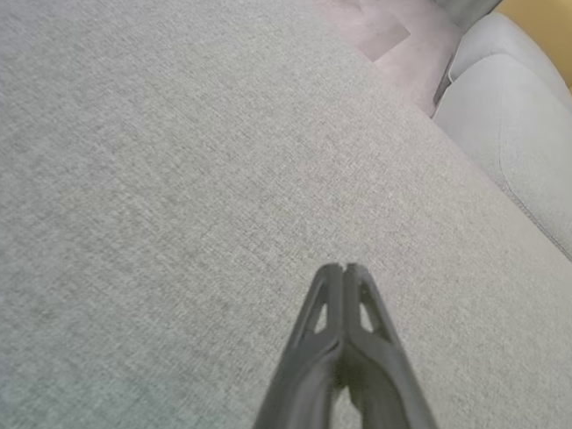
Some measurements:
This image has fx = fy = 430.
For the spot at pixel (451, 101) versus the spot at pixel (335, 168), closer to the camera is the spot at pixel (335, 168).
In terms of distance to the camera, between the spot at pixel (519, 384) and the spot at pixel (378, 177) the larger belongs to the spot at pixel (378, 177).
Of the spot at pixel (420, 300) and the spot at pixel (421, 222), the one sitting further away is the spot at pixel (421, 222).
